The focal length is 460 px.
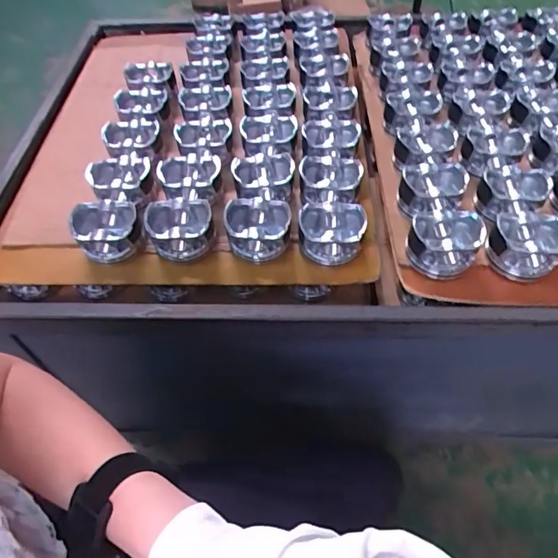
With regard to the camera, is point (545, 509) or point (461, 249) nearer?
point (461, 249)

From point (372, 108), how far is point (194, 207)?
1.269ft

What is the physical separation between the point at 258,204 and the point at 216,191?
2.98 inches

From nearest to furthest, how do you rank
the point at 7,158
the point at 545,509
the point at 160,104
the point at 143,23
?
the point at 160,104 → the point at 143,23 → the point at 545,509 → the point at 7,158

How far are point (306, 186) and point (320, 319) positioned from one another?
188 millimetres

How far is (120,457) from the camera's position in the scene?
30.9 cm

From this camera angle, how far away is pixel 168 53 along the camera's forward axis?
0.860m

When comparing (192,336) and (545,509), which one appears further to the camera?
(545,509)

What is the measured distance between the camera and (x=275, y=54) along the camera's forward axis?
2.527ft

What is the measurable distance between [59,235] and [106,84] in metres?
0.375

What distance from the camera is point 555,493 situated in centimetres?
108.2

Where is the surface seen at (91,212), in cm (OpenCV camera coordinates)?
(-23.6, -8.3, 58.6)

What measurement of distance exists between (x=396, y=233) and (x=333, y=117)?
0.221 meters

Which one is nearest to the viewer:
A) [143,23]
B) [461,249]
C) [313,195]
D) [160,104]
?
[461,249]

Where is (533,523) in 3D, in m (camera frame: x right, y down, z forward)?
(0.563, 0.541, 1.028)

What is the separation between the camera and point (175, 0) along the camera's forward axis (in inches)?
90.65

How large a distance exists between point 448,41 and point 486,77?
12.7 cm

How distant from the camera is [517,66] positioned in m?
0.767

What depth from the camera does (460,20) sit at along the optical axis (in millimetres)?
842

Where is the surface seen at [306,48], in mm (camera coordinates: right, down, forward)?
(48, -403, 811)

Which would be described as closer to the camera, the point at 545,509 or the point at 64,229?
the point at 64,229

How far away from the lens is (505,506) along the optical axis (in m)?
1.064

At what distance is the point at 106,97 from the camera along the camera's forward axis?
0.836 metres
